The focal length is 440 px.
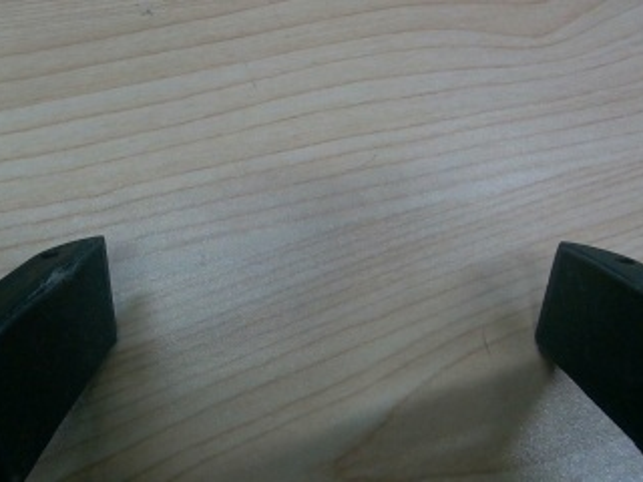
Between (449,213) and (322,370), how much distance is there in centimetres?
5.2

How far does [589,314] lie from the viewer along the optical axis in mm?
72

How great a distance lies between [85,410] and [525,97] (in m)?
0.143

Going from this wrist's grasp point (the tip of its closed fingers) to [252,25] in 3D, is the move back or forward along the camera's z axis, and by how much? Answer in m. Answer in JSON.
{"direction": "forward", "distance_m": 0.026}

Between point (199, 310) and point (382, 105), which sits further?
point (382, 105)

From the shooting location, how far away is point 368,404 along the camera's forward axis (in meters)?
0.095

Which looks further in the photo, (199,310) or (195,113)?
(195,113)

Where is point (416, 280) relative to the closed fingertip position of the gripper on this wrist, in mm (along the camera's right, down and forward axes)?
(23, 2, -6)

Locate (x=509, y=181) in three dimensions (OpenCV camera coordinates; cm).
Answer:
(5.0, -1.6, 12.2)

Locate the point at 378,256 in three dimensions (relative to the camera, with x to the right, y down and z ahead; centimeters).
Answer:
(1.4, 0.4, 10.9)

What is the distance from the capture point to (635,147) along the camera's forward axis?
0.424 ft

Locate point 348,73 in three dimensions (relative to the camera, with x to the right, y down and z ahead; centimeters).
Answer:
(0.8, -5.1, 13.4)

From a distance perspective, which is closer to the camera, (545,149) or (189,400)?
(189,400)

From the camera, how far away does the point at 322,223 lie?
0.367 ft

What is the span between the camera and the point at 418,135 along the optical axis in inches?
4.96

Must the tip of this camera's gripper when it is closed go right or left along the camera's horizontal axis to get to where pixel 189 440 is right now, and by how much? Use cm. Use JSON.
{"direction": "left", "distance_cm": 2.7}

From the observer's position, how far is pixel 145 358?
3.71 inches

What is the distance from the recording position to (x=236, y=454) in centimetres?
8.8

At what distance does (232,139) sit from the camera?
120 millimetres

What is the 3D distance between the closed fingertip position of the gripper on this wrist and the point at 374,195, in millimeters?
24

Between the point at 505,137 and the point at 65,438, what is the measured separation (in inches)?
5.24

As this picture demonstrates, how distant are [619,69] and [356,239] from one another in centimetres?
10.3

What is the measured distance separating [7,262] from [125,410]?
0.048 meters

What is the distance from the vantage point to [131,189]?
111 mm

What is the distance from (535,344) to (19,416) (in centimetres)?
10.2
